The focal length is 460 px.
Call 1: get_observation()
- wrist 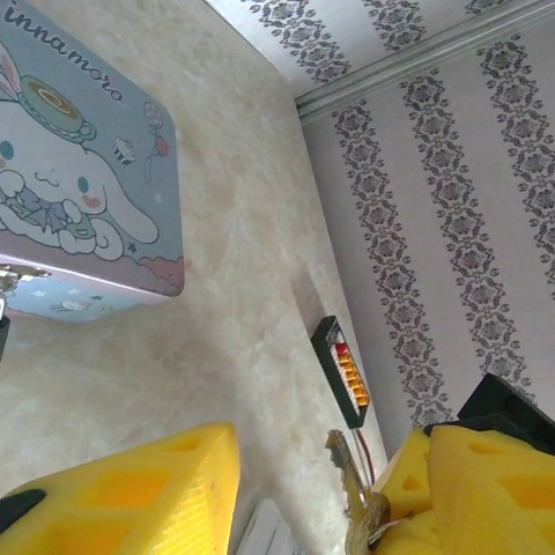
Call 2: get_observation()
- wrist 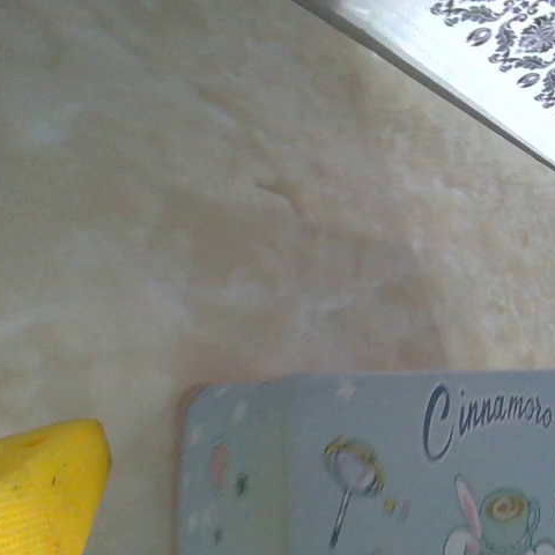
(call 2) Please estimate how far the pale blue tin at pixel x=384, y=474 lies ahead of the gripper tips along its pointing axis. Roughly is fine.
2 cm.
